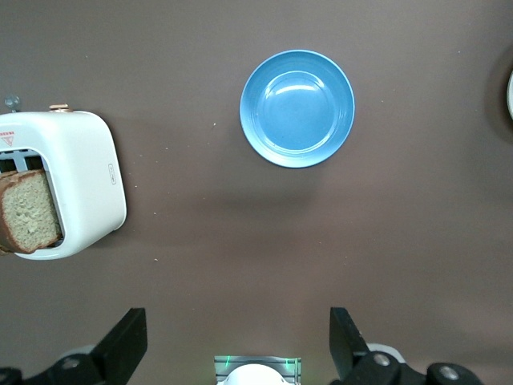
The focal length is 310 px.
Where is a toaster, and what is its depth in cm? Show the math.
Position in the image: (61, 140)
Edges: (48, 111), (76, 252)
Size in pixels = √((76 - 48)² + (252 - 111)²) = 144 px
Physical size ≈ 21.9 cm
Distance = focal length · physical size / size in pixels = 310 · 21.9 / 144 = 47.1 cm
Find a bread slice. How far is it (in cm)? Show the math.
Position in the image: (29, 220)
Edges: (14, 174), (34, 250)
Size in pixels = √((34 - 14)² + (250 - 174)²) = 79 px
Physical size ≈ 10.8 cm
Distance = focal length · physical size / size in pixels = 310 · 10.8 / 79 = 42.4 cm
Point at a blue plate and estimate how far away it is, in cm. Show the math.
Position in the image: (298, 98)
Edges: (297, 50), (297, 167)
Size in pixels = 167 - 50 = 117 px
Physical size ≈ 19.7 cm
Distance = focal length · physical size / size in pixels = 310 · 19.7 / 117 = 52.2 cm
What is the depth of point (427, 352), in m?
0.669
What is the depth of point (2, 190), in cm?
39.3
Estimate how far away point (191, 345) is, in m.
0.695
